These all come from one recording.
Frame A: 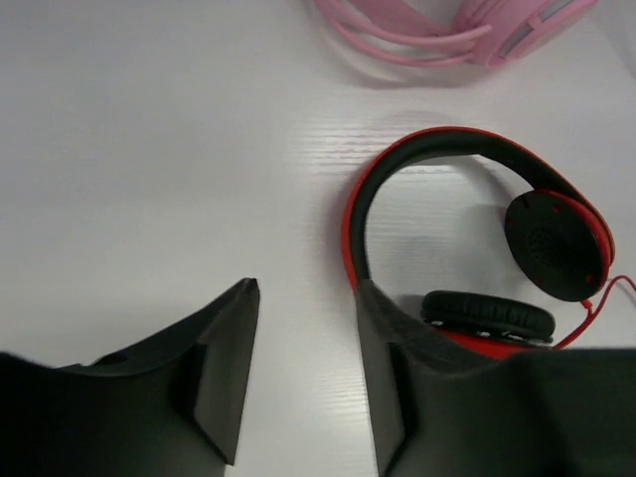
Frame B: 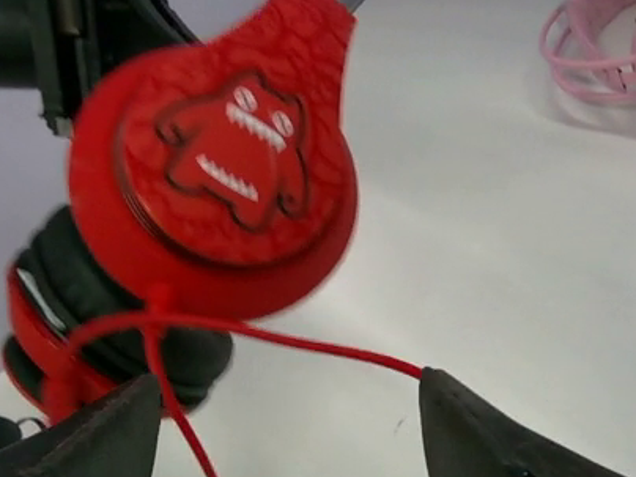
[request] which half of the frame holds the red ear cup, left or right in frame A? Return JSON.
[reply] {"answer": "right"}
